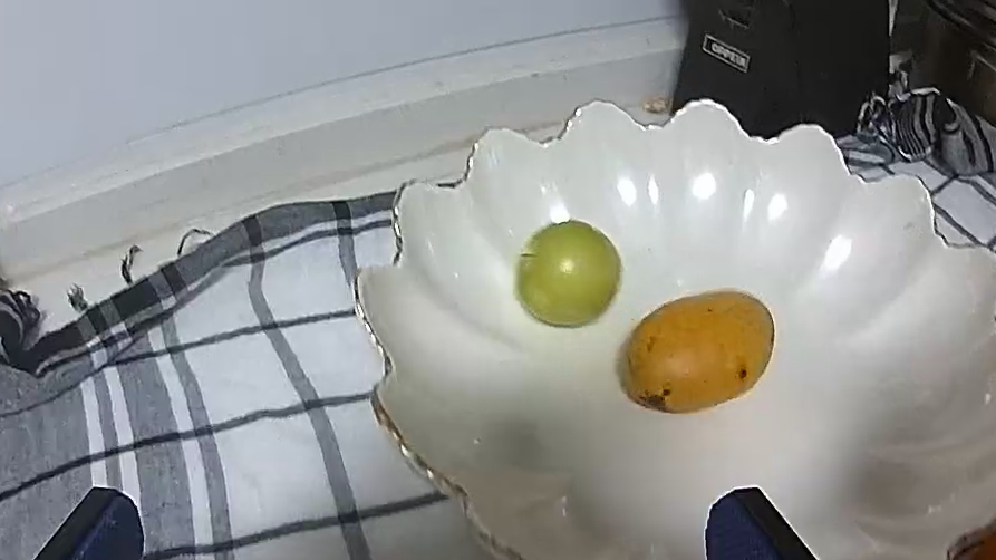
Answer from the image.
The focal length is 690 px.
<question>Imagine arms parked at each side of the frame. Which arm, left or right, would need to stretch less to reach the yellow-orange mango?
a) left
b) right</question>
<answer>b) right</answer>
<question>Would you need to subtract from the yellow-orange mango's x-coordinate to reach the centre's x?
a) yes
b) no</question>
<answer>a) yes</answer>
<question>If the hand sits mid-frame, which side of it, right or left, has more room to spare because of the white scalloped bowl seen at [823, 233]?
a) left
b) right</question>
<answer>a) left</answer>
